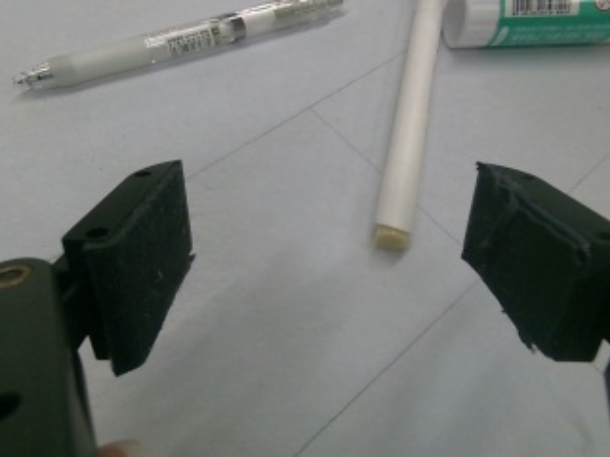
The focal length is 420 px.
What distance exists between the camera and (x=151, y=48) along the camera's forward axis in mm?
173

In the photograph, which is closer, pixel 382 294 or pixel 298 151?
pixel 382 294

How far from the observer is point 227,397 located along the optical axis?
11.5cm

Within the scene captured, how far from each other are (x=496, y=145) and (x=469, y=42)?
5.2cm

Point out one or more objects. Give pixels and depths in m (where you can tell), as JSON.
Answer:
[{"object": "clear pen", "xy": [174, 44]}, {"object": "white-and-green glue stick", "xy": [559, 21], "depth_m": 0.177}, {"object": "thin white stick", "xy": [408, 122], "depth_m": 0.162}]

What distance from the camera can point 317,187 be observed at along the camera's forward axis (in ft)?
0.496

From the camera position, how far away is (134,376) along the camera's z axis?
11.7cm

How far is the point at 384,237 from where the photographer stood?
135mm

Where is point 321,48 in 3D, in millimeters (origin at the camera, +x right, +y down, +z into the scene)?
(7, -82, 187)

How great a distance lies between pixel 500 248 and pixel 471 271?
46 mm

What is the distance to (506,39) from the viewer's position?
7.10 inches

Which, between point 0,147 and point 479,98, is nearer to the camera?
point 0,147

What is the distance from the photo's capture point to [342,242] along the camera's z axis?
0.141m

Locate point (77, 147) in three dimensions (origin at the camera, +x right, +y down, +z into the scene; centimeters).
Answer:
(-8.6, -3.1, 15.4)

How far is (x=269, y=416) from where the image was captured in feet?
0.370

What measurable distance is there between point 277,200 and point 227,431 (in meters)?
0.075

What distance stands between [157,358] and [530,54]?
203 millimetres

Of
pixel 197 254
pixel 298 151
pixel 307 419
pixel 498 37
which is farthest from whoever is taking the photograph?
pixel 498 37
